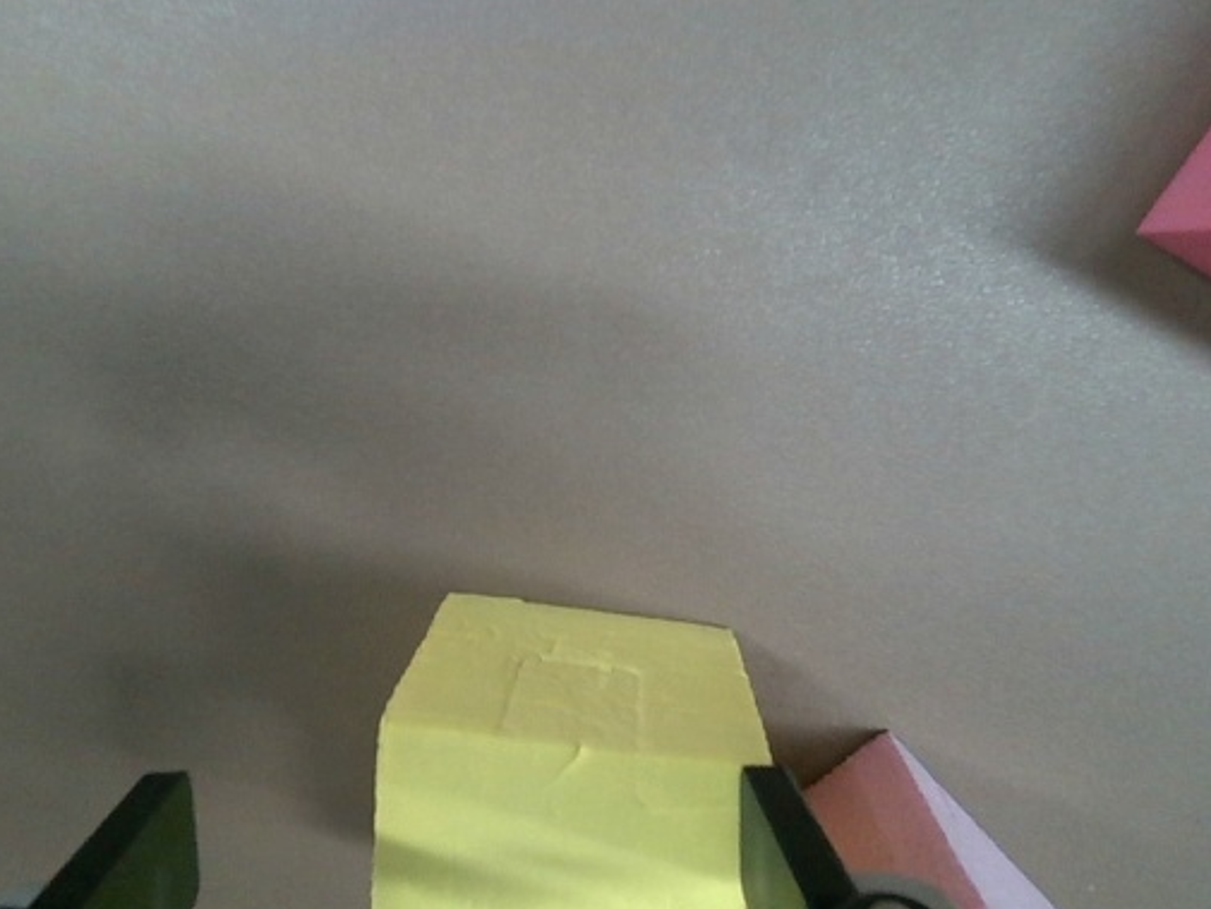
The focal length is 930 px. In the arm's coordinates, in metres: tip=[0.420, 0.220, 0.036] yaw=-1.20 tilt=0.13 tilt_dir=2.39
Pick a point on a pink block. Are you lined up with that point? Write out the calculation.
Pink block: at (890, 821)
Spot straight below the gripper: (469, 780)
Error right in the image ≈ 0.077 m
Error up in the image ≈ -0.015 m
Image right, in the arm's axes = (cos(yaw), sin(yaw)) = (cos(-1.20), sin(-1.20)) = (0.362, -0.932)
Image up, in the arm's axes = (-sin(yaw), cos(yaw)) = (0.932, 0.362)
Move = error right · image right + error up · image up = 0.077 · (0.362, -0.932) + (-0.015) · (0.932, 0.362) = (0.014, -0.077) m
Goal = tip + move = (0.420, 0.220) + (0.014, -0.077) = (0.434, 0.143) m
Distance to move = √(0.014² + (-0.077)²) = 0.078 m
Lined up (within 0.02 m)? 0.078 ≥ 0.02, so no
